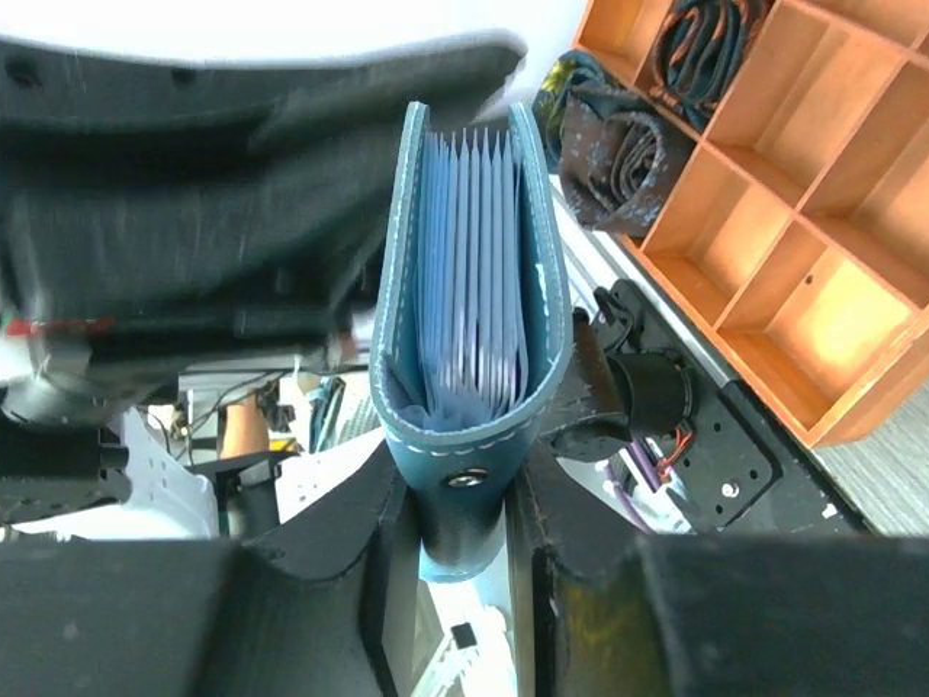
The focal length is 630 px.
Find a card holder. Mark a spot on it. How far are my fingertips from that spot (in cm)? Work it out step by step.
Where the fingertips would meet: at (462, 432), depth ≈ 14.9 cm
Card holder: at (472, 334), depth ≈ 9.6 cm
Forward = object depth - fingertip depth = 9.6 - 14.9 = -5.3 cm
Right of the fingertips ≈ 0.3 cm
Down from the fingertips ≈ -2.1 cm
Distance = √(forward² + right² + down²) = √((-5.3)² + 0.3² + (-2.1)²) = 5.7 cm
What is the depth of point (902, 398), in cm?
32.6
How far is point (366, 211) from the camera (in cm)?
15.5
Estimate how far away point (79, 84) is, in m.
0.136
